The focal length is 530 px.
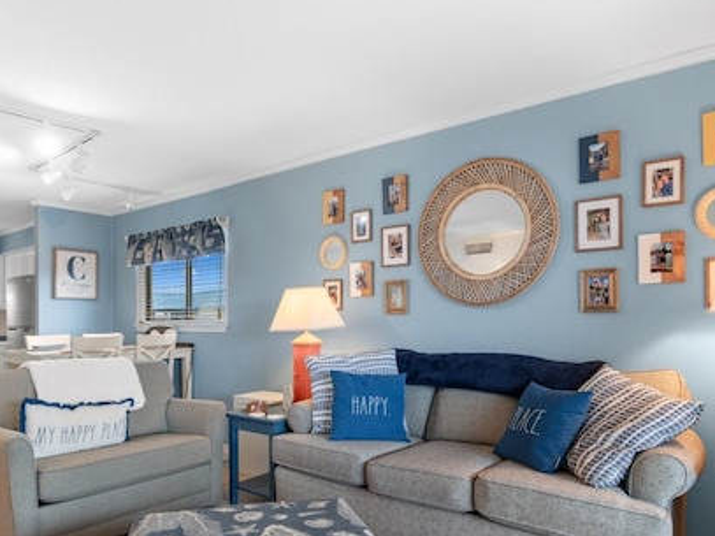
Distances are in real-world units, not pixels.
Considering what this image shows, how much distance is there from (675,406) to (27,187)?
17.3 ft

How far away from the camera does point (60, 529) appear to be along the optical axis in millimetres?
2407

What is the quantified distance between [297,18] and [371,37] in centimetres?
36

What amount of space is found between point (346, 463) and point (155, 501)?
114 cm

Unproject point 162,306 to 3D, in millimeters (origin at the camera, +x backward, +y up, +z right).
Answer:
(-5399, -406, -2020)

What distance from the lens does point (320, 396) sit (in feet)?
9.82

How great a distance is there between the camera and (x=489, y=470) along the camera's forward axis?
7.31ft

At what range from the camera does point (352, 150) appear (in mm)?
3944

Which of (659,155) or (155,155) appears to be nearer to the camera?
(659,155)

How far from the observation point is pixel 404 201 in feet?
11.9

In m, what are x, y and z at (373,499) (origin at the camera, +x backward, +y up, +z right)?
(-2.46, -1.11, 0.07)

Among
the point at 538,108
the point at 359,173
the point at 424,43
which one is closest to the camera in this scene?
the point at 424,43

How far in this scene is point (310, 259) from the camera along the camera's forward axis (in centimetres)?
413

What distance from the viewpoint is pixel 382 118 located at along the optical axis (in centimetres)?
347

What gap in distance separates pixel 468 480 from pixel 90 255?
5035mm

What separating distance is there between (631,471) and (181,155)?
3596mm

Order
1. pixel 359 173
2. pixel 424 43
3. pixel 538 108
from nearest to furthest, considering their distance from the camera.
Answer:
pixel 424 43
pixel 538 108
pixel 359 173

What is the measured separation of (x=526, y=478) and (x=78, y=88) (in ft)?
9.66

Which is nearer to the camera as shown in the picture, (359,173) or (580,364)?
(580,364)

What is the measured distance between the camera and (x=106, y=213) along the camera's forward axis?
593 centimetres

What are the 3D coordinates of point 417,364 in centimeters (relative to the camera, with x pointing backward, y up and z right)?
(-320, -59, 36)

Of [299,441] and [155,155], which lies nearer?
[299,441]

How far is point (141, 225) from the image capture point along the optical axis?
564 cm
